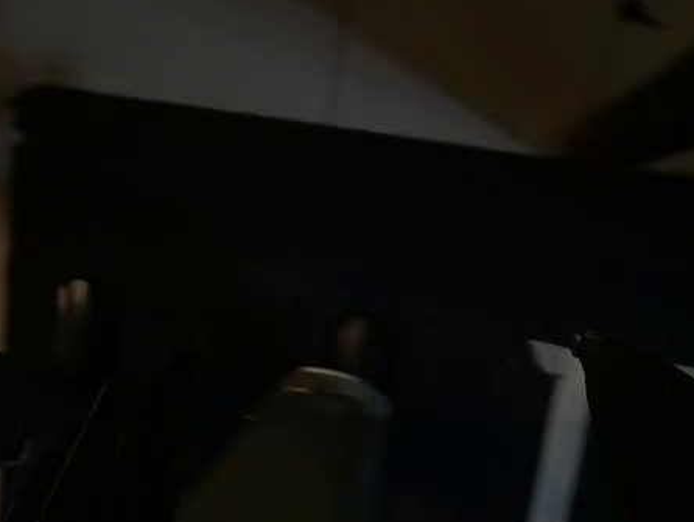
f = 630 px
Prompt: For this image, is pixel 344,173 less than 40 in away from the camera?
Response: yes

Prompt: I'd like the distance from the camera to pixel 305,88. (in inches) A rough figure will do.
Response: It's about 26 in away.

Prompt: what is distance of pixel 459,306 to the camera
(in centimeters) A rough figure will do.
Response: Maybe 65 cm.

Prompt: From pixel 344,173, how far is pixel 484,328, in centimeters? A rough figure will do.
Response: They're about 22 cm apart.

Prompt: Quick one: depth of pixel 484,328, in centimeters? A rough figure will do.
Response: Pixel 484,328 sits about 65 cm away.

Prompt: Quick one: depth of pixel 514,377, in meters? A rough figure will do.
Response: About 0.65 m.

